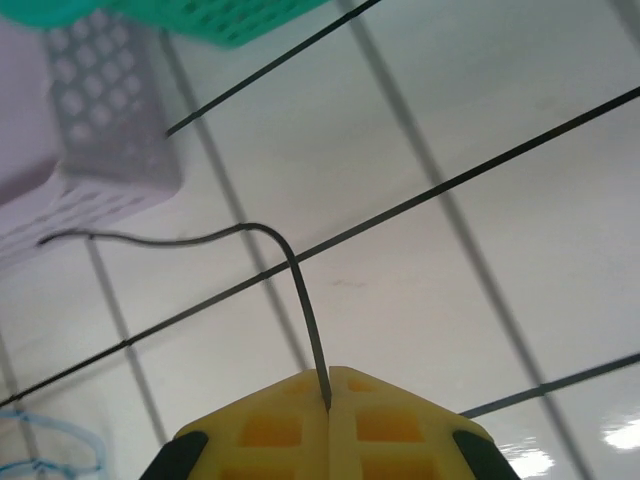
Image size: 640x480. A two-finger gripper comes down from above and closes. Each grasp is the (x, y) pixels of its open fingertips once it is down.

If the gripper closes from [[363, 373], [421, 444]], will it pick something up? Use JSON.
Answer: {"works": false, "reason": "misses"}

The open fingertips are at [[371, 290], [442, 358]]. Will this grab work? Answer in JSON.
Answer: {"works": false, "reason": "misses"}

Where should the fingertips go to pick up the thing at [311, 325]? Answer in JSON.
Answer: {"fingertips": [[302, 277], [343, 375]]}

